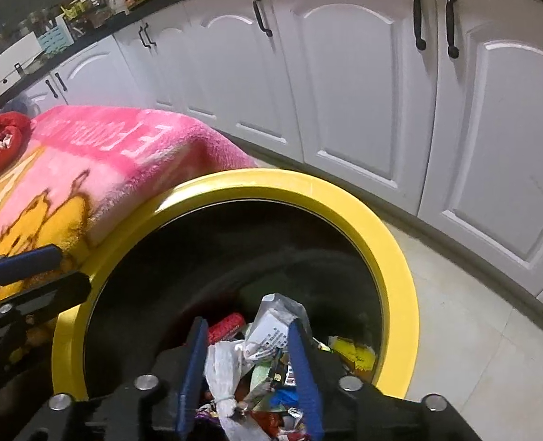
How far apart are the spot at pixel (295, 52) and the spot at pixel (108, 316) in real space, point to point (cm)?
68.2 cm
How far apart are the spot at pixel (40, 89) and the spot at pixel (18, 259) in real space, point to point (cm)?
158.2 cm
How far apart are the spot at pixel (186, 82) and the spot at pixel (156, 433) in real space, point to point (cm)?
128.6 cm
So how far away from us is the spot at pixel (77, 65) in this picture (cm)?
117.3 cm
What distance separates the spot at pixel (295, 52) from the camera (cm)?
63.5 cm
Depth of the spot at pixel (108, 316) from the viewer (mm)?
230 mm
